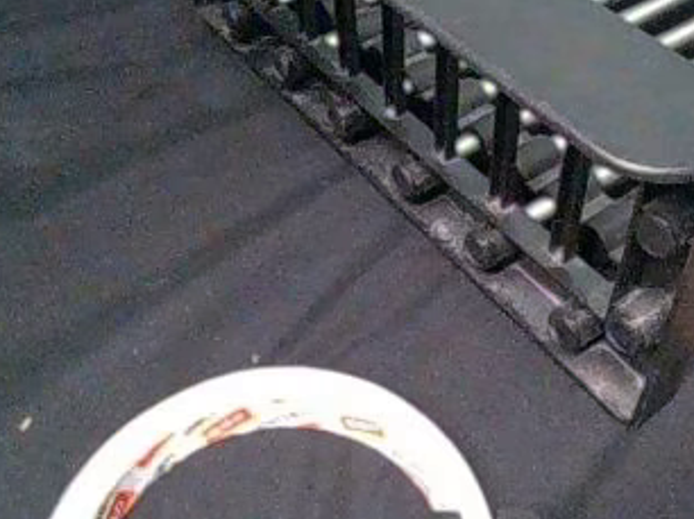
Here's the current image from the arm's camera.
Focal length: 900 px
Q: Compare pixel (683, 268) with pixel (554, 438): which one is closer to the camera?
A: pixel (683, 268)
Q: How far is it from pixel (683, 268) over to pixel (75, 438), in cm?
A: about 14.1 cm
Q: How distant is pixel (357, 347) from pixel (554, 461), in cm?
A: about 5.6 cm
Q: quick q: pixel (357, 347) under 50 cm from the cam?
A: yes
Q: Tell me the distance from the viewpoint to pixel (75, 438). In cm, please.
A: about 21.3 cm
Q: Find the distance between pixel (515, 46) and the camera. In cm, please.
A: about 15.6 cm
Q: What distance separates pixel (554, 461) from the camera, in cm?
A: about 19.8 cm
